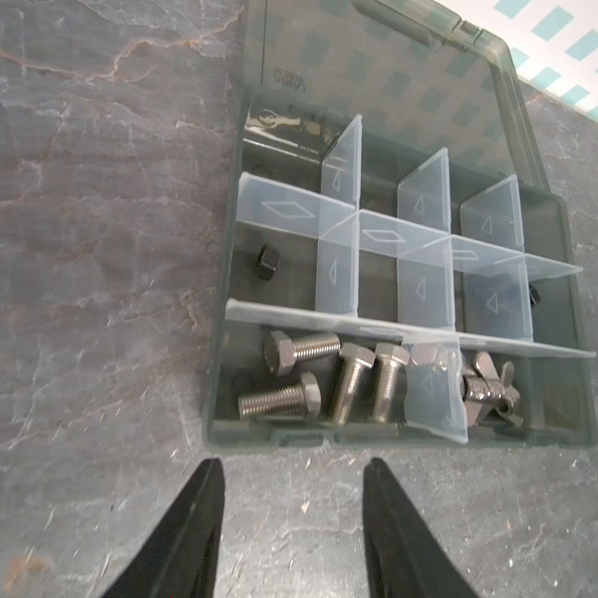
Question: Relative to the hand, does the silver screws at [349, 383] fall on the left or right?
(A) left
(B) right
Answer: (B)

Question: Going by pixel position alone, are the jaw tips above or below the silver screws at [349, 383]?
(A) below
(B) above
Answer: (A)

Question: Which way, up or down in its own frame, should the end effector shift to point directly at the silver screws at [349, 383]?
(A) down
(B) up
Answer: (A)

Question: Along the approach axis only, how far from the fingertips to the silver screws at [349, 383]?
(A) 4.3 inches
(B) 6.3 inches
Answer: (A)

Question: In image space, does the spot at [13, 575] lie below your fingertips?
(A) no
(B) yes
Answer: (B)

